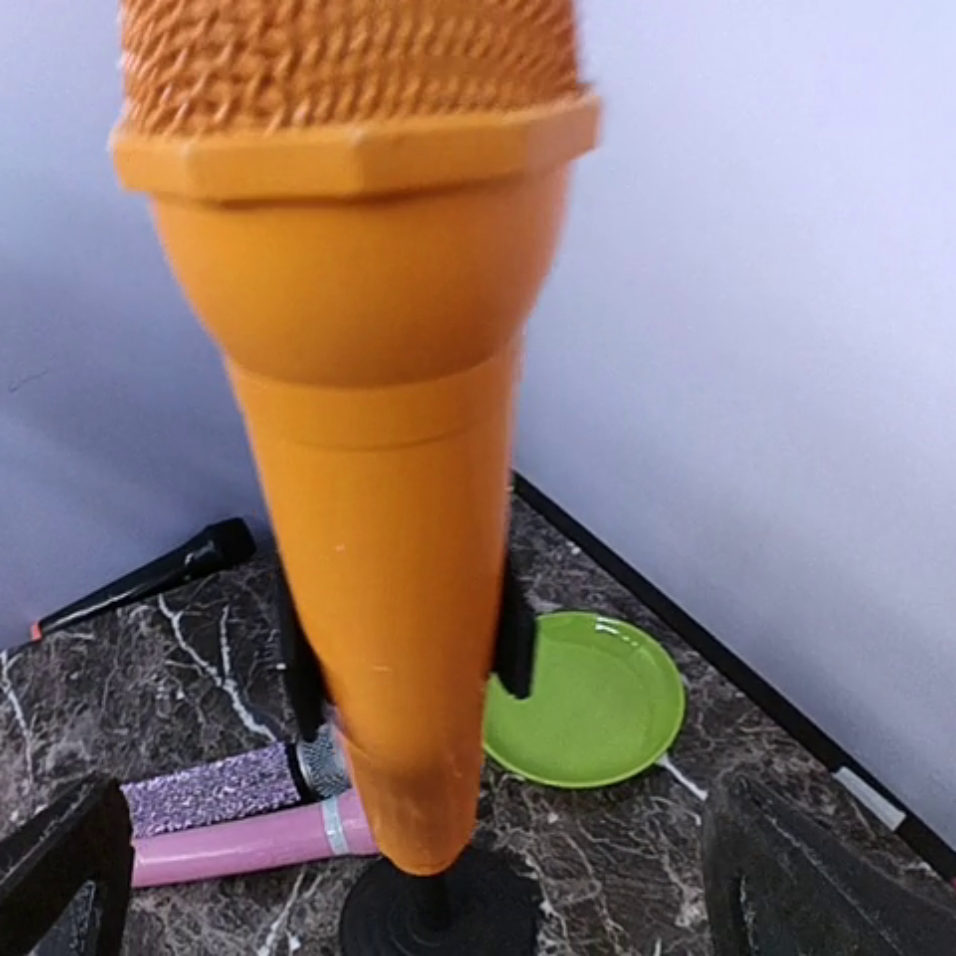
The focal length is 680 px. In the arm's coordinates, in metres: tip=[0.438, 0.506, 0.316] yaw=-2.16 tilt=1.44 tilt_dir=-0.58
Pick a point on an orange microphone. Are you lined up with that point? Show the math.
Orange microphone: pixel (349, 164)
Where the gripper would land if lowered vertically: (416, 826)
Gap right in the image ≈ 0.001 m
Gap up in the image ≈ 0.003 m
Image right, in the arm's axes = (cos(yaw), sin(yaw)) = (cos(-2.16), sin(-2.16)) = (-0.556, -0.831)
Image up, in the arm's axes = (-sin(yaw), cos(yaw)) = (0.831, -0.556)
Move = gap right · image right + gap up · image up = 0.001 · (-0.556, -0.831) + 0.003 · (0.831, -0.556) = (0.002, -0.002) m
New position = tip + move = (0.438, 0.506) + (0.002, -0.002) = (0.440, 0.504) m
Distance to move = √(0.002² + (-0.002)²) = 0.003 m
Lined up (within 0.02 m)? 0.003 < 0.02, so yes
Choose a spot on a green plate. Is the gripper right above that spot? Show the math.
Green plate: pixel (602, 716)
Where the gripper would land if lowered vertically: (416, 826)
Gap right in the image ≈ 0.106 m
Gap up in the image ≈ 0.227 m
Image right, in the arm's axes = (cos(yaw), sin(yaw)) = (cos(-2.16), sin(-2.16)) = (-0.556, -0.831)
Image up, in the arm's axes = (-sin(yaw), cos(yaw)) = (0.831, -0.556)
Move = gap right · image right + gap up · image up = 0.106 · (-0.556, -0.831) + 0.227 · (0.831, -0.556) = (0.130, -0.214) m
New position = tip + move = (0.438, 0.506) + (0.130, -0.214) = (0.568, 0.292) m
Distance to move = √(0.130² + (-0.214)²) = 0.250 m
Lined up (within 0.02 m)? 0.250 ≥ 0.02, so no
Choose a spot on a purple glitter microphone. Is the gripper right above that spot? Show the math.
Purple glitter microphone: pixel (283, 775)
Where the gripper would land if lowered vertically: (416, 826)
Gap right in the image ≈ -0.099 m
Gap up in the image ≈ 0.173 m
Image right, in the arm's axes = (cos(yaw), sin(yaw)) = (cos(-2.16), sin(-2.16)) = (-0.556, -0.831)
Image up, in the arm's axes = (-sin(yaw), cos(yaw)) = (0.831, -0.556)
Move = gap right · image right + gap up · image up = -0.099 · (-0.556, -0.831) + 0.173 · (0.831, -0.556) = (0.199, -0.014) m
New position = tip + move = (0.438, 0.506) + (0.199, -0.014) = (0.637, 0.492) m
Distance to move = √(0.199² + (-0.014)²) = 0.199 m
Lined up (within 0.02 m)? 0.199 ≥ 0.02, so no
